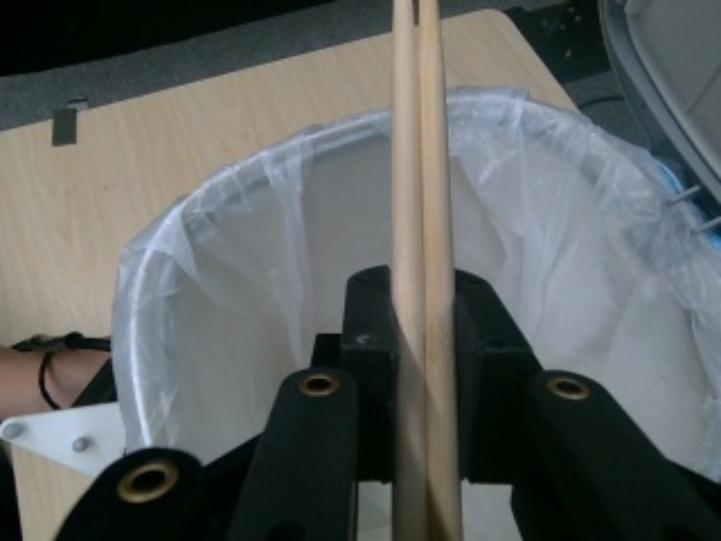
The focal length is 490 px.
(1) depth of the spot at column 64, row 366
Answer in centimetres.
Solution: 30.1 centimetres.
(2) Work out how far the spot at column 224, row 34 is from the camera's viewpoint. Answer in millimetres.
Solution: It's about 1332 millimetres away.
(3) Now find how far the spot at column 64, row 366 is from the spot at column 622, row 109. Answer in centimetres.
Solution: Roughly 161.6 centimetres in a straight line.
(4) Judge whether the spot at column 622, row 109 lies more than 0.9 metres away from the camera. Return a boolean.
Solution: true
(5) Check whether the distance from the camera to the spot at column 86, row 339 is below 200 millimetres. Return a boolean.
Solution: false
